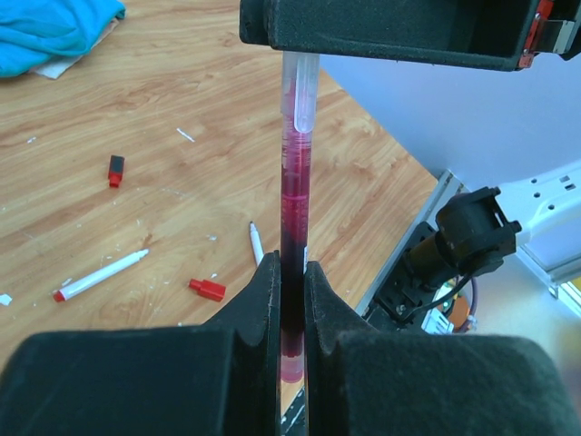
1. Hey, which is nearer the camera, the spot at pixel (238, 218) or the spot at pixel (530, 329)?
The spot at pixel (238, 218).
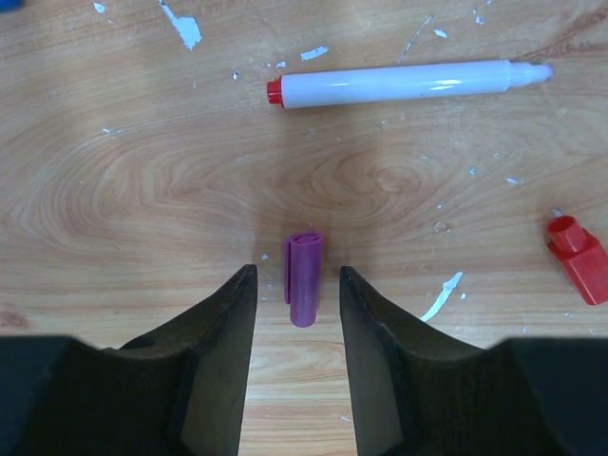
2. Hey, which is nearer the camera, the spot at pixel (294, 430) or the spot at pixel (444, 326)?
The spot at pixel (444, 326).
